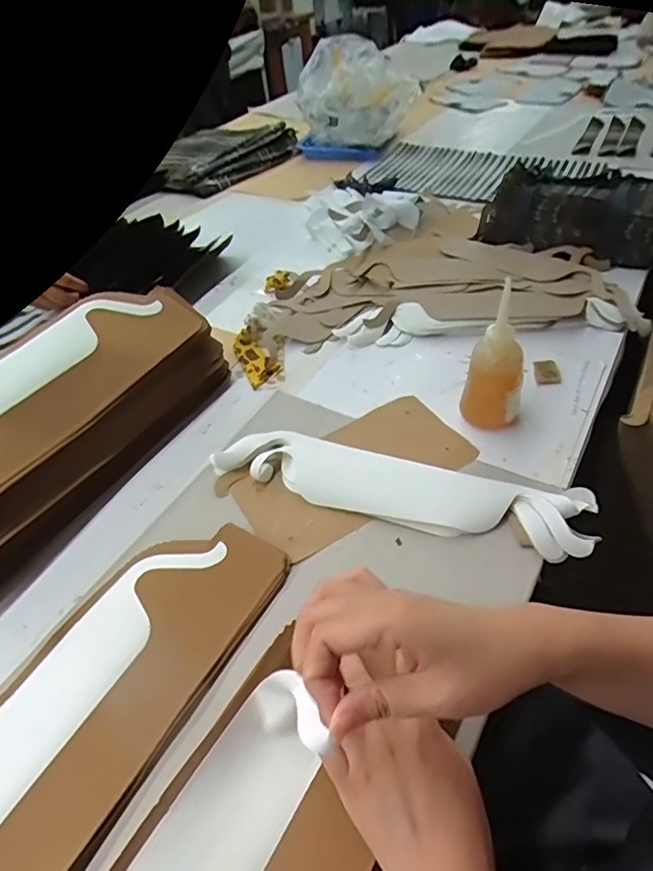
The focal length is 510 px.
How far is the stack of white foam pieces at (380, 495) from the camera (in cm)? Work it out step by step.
Edge pixels: (211, 464), (599, 539)
Real size ≈ 41.0 cm
Size in pixels = √((599 - 211)² + (539 - 464)²) = 395 px
Depth = focal length · real size / size in pixels = 510 · 41.0 / 395 = 52.9 cm
